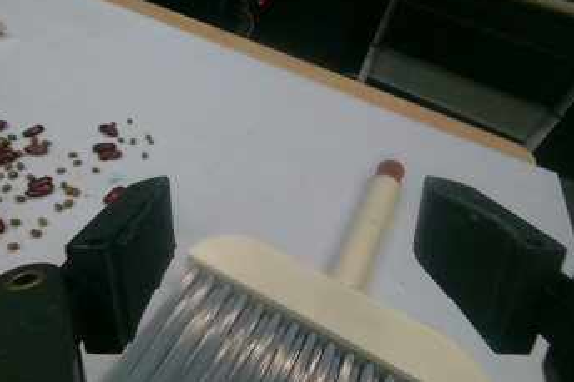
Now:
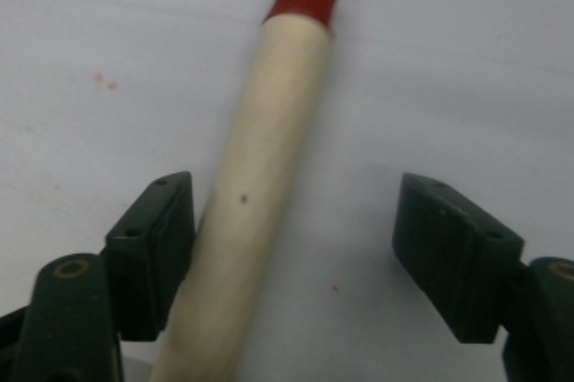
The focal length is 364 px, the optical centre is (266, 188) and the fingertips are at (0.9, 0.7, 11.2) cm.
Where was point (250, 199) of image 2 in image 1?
[376, 222]
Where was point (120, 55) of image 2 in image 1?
[310, 175]
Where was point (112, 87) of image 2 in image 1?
[306, 184]
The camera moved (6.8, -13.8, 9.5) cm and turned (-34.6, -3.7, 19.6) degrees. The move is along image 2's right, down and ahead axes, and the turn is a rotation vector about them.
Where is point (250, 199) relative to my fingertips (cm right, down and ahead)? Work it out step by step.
Same point in image 1: (376, 222)
Lens distortion: small
Without the rotation = (376, 222) rotated by (34.6, 3.7, -19.6) degrees = (388, -70)
Disparity in y = -70 - 199 = -269 px
Pixels from centre = -70 - 188 = -258 px
Depth = (focal length × move down - pixels from centre × move ahead) / disparity = (364 × (-13.8) - (-258) × 9.5) / (-269) = (-5023.2 - (-2451)) / (-269) = -2572.2 / (-269) = 9.6 cm
Right of the camera = (x - centre x) × depth / focal length = (250 - 266) × 9.6 / 364 = -0.4 cm
Down from the camera = (y - centre y) × depth / focal length = (199 - 188) × 9.6 / 364 = 0.3 cm
From the fingertips = (right, down, depth) - fingertips = (-0.4, 0.3, 9.6) - (0.9, 0.7, 11.2) = (-1.3, -0.4, -1.6) cm
Between the fingers? yes
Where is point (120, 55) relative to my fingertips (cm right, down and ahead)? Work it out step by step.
Same point in image 1: (310, 175)
Lens distortion: small
Without the rotation = (310, 175) rotated by (34.6, 3.7, -19.6) degrees = (295, -104)
Disparity in x = 295 - 120 = 175 px
Pixels from centre = 295 - 266 = 29 px
Depth = (focal length × move right - pixels from centre × move ahead) / disparity = (364 × 6.8 - 29 × 9.5) / 175 = (2475.2 - 275.5) / 175 = 2199.7 / 175 = 12.6 cm
Right of the camera = (x - centre x) × depth / focal length = (120 - 266) × 12.6 / 364 = -5.1 cm
Down from the camera = (y - centre y) × depth / focal length = (55 - 188) × 12.6 / 364 = -4.6 cm
From the fingertips = (right, down, depth) - fingertips = (-5.1, -4.6, 12.6) - (0.9, 0.7, 11.2) = (-6.0, -5.3, 1.4) cm
Between the fingers? no
